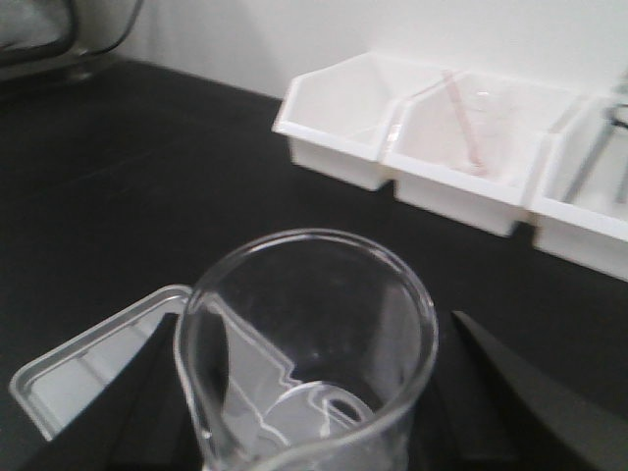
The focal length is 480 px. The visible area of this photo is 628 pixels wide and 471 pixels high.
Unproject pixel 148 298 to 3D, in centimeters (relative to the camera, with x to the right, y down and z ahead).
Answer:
(-13.9, 6.6, 40.6)

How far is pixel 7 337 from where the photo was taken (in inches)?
15.00

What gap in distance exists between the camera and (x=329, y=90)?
26.61 inches

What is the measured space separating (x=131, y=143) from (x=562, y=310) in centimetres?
59.8

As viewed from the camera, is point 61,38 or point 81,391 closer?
point 81,391

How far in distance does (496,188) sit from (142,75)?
83.3 cm

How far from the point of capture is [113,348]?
36.9 cm

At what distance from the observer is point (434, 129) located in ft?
1.989

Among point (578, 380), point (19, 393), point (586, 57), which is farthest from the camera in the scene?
point (586, 57)

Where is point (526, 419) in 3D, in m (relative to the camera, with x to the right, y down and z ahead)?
(0.031, 0.029, 0.072)

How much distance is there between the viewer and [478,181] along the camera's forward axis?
0.499m

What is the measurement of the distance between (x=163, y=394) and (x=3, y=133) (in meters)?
0.806

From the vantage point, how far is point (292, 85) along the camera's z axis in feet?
2.062

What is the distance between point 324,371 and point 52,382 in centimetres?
29.2

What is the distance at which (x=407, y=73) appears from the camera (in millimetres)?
723

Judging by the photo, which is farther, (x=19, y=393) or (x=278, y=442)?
(x=19, y=393)

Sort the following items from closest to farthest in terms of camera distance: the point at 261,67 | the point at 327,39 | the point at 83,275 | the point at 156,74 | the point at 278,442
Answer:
the point at 278,442 → the point at 83,275 → the point at 327,39 → the point at 261,67 → the point at 156,74

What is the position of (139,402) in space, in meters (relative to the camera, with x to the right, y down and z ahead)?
(-0.029, 0.030, 0.081)

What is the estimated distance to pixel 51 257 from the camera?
1.553 ft

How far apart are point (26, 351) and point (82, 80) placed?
2.560 ft

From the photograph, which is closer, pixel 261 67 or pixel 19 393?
pixel 19 393

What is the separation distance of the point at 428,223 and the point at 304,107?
23.2cm

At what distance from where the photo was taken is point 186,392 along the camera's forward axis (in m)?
0.087
